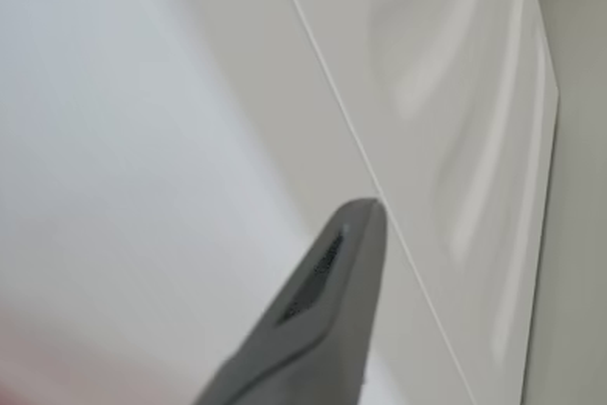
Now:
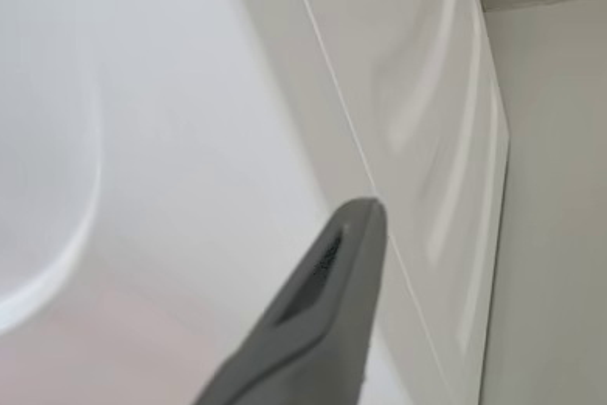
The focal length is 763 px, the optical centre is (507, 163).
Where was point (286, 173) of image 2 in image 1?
[227, 157]
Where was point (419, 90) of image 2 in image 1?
[441, 40]
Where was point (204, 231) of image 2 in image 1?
[130, 235]
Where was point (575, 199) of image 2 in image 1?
out of view
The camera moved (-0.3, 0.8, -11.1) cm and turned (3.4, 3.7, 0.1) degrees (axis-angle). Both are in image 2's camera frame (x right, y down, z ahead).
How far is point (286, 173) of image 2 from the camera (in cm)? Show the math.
Same point in image 1: (227, 157)
Lens distortion: small
Without the rotation = (227, 157) rotated by (-3.4, -3.7, -0.1) degrees = (169, 203)
Disparity in x = 169 - 286 = -117 px
Pixels from centre = 169 - 507 = -338 px
Depth = (focal length * move right - pixels from centre * move ahead) / disparity = (763 * (-0.3) - (-338) * (-11.1)) / (-117) = (-228.9 - 3751.8) / (-117) = -3980.7 / (-117) = 34.0 cm
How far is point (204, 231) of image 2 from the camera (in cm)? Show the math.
Same point in image 1: (130, 235)
Lens distortion: small
Without the rotation = (130, 235) rotated by (-3.4, -3.7, -0.1) degrees = (64, 285)
Disparity in x = 64 - 204 = -140 px
Pixels from centre = 64 - 507 = -443 px
Depth = (focal length * move right - pixels from centre * move ahead) / disparity = (763 * (-0.3) - (-443) * (-11.1)) / (-140) = (-228.9 - 4917.3) / (-140) = -5146.2 / (-140) = 36.8 cm
